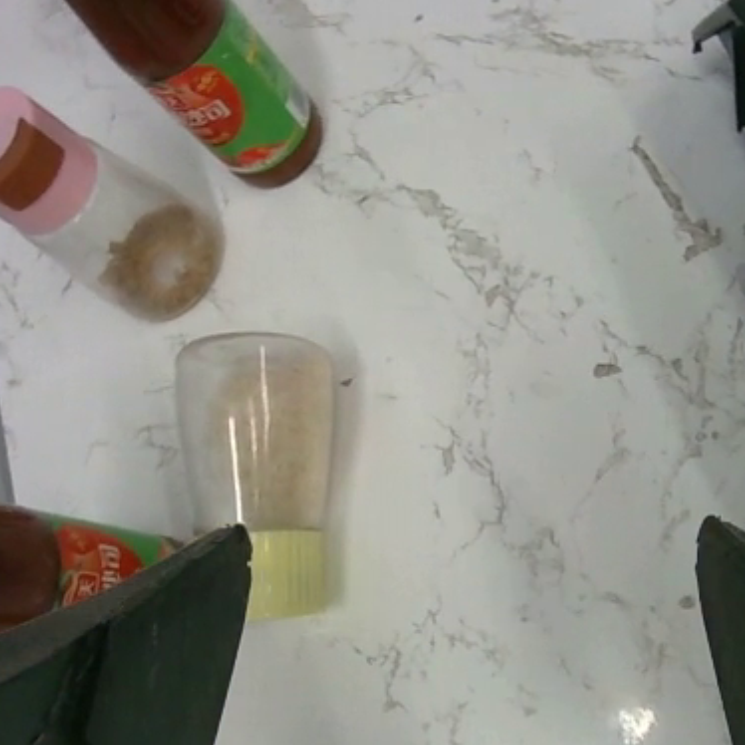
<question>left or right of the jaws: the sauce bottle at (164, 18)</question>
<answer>left</answer>
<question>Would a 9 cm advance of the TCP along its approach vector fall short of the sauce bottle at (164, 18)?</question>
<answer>yes</answer>
